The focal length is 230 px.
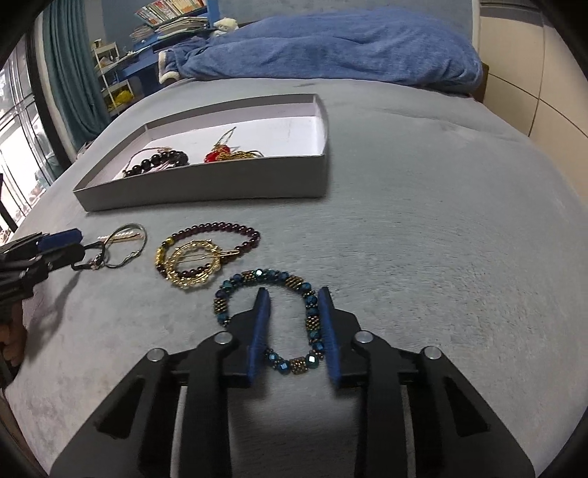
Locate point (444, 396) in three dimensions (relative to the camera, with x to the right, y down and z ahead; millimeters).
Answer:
(46, 47, 44)

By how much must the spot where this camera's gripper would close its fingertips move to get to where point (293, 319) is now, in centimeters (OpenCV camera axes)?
(0.0, 0.3, -1.9)

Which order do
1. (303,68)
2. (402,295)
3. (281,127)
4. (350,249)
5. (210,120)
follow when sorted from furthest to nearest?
(303,68) → (210,120) → (281,127) → (350,249) → (402,295)

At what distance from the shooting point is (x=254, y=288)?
0.124m

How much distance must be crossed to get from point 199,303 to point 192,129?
0.982 feet

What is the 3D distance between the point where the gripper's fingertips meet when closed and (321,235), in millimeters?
48

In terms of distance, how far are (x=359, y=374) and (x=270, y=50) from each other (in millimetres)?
1013

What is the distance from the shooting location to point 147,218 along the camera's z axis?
0.175m

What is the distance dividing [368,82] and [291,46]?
38.5cm

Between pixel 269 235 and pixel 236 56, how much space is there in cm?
97.2

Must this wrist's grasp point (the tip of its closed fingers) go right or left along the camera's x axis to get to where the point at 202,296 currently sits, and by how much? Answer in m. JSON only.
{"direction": "left", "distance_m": 0.053}

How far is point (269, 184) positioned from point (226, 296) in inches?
3.41

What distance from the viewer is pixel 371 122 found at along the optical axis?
28.3 centimetres

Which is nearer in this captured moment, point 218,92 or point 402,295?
point 402,295

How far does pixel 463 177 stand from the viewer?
18.5cm

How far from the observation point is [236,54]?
691 mm

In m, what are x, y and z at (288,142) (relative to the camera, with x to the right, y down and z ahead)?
(-0.003, -0.111, 0.236)

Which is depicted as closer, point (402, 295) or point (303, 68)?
point (402, 295)

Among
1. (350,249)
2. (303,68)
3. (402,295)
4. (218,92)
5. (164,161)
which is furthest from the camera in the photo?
(303,68)

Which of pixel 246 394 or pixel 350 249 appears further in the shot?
pixel 350 249

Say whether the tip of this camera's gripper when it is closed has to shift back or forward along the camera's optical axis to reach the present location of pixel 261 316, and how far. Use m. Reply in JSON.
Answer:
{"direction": "back", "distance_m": 0.035}

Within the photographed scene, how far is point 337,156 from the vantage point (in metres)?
0.214

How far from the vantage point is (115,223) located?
0.582 feet

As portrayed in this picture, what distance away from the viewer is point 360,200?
16.6cm

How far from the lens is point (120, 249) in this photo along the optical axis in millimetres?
153

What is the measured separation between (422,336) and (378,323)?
2.6 cm

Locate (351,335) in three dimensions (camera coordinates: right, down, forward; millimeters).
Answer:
(23, 37, 81)
